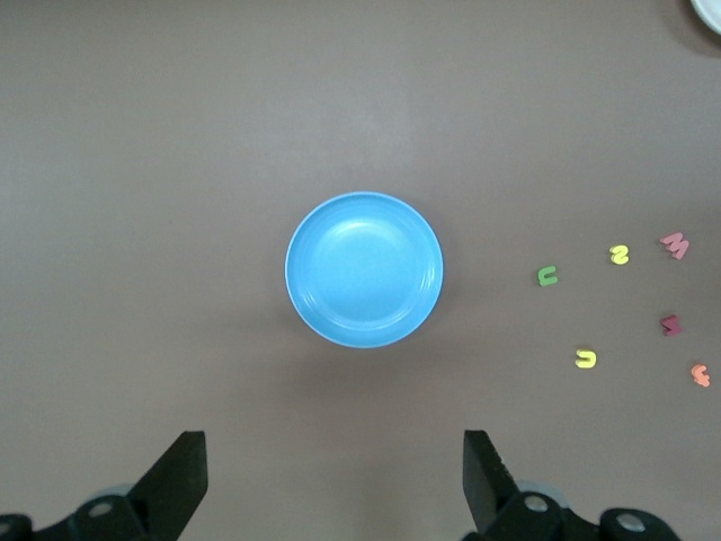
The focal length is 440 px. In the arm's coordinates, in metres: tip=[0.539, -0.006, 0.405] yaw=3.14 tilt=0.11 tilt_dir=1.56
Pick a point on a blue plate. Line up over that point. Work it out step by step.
Blue plate: pixel (364, 259)
Spot straight below the gripper: (356, 261)
Offset right in the image ≈ 0.011 m
Offset up in the image ≈ 0.002 m
Image right, in the arm's axes = (cos(yaw), sin(yaw)) = (cos(3.14), sin(3.14)) = (-1.000, 0.002)
Image up, in the arm's axes = (-sin(yaw), cos(yaw)) = (-0.002, -1.000)
Move = offset right × image right + offset up × image up = 0.011 × (-1.000, 0.002) + 0.002 × (-0.002, -1.000) = (-0.011, -0.002) m
New position = tip + move = (0.539, -0.006) + (-0.011, -0.002) = (0.528, -0.008) m
Distance to move = √((-0.011)² + (-0.002)²) = 0.011 m
Lined up to begin with (within 0.02 m)? 0.011 < 0.02, so yes
